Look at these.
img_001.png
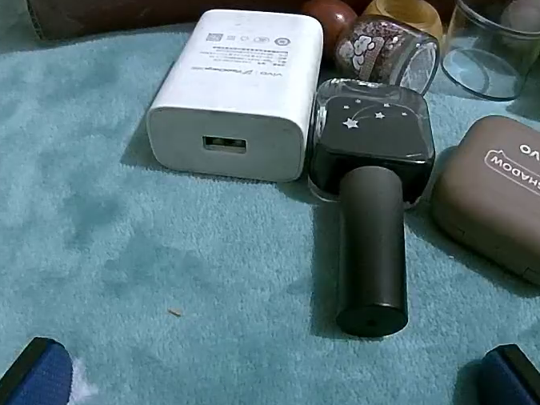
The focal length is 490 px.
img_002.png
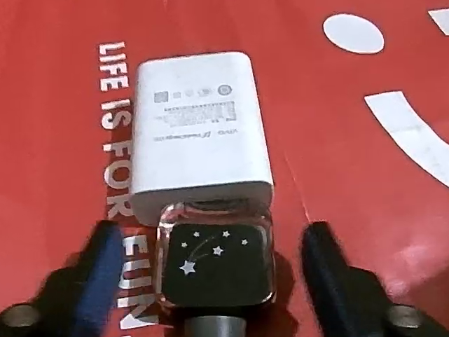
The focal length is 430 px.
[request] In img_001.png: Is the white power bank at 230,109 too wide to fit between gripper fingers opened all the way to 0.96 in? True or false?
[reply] True.
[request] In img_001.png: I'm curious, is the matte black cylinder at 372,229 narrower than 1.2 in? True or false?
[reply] True.
